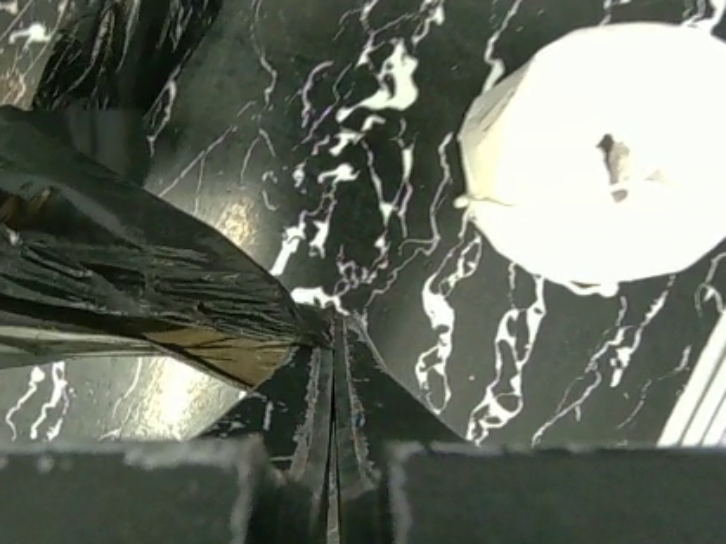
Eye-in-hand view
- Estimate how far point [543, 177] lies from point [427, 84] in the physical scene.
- The distance separating point [427, 84] and point [543, 177] is roughly 109 millimetres.
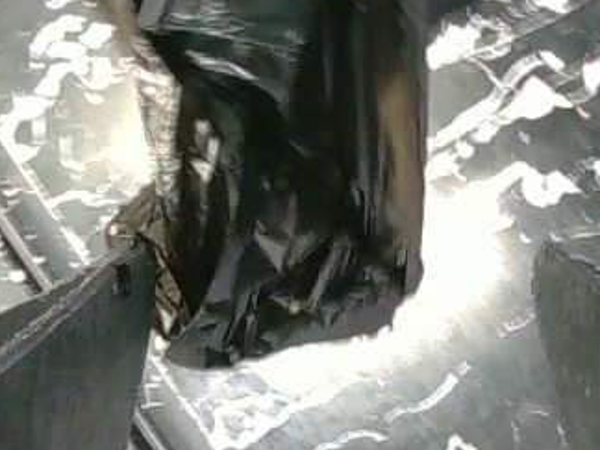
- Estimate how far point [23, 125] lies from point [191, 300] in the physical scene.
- The distance separating point [191, 300] and point [23, 125] is roughly 346 millimetres.
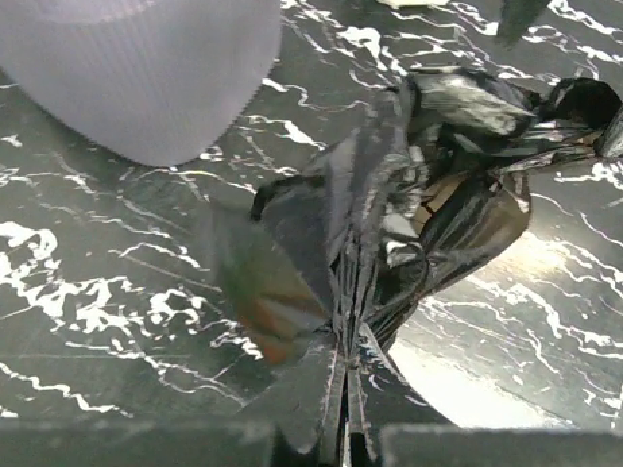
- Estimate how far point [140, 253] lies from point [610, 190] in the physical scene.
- The distance separating point [610, 190] and point [140, 253] is roughly 434 millimetres.
